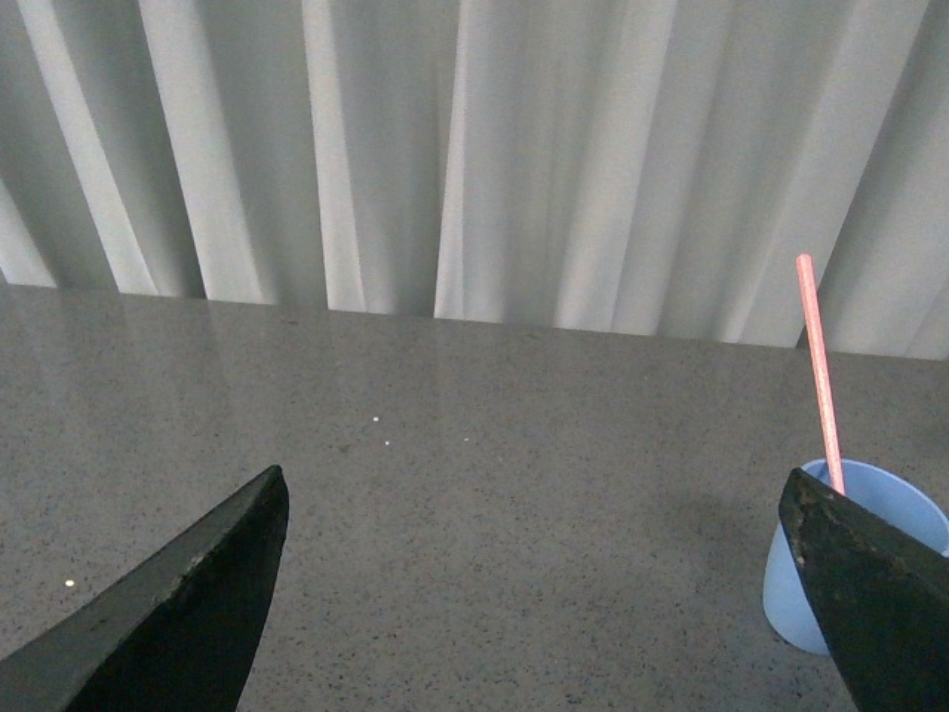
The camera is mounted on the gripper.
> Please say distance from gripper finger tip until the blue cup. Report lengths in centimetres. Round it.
34
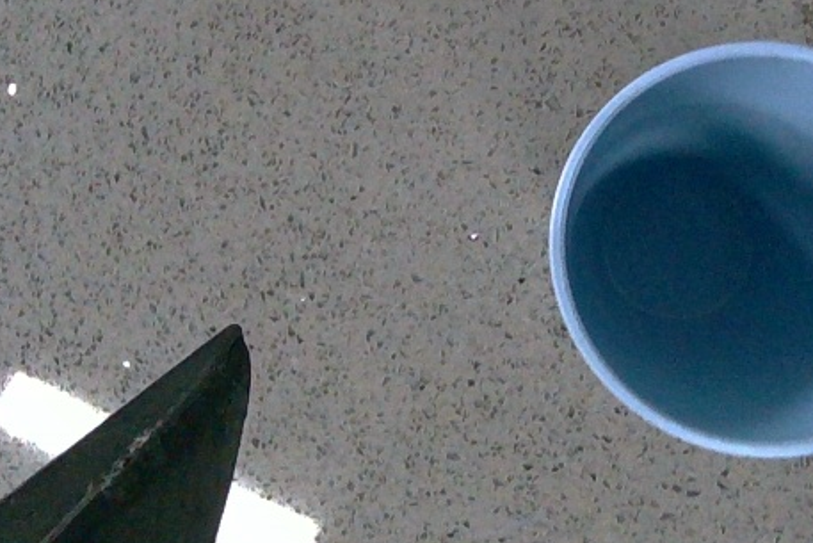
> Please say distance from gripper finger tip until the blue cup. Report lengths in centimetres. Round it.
15
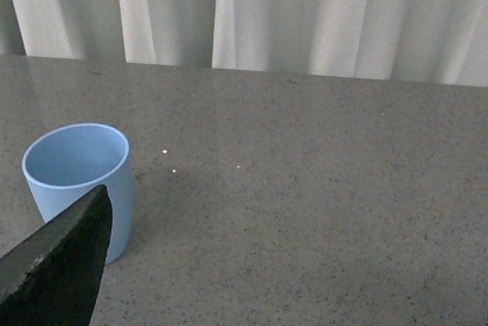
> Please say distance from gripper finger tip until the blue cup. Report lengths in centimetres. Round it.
34
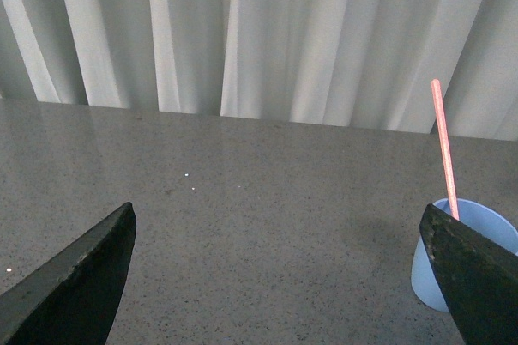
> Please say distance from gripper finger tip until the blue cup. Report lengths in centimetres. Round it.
34
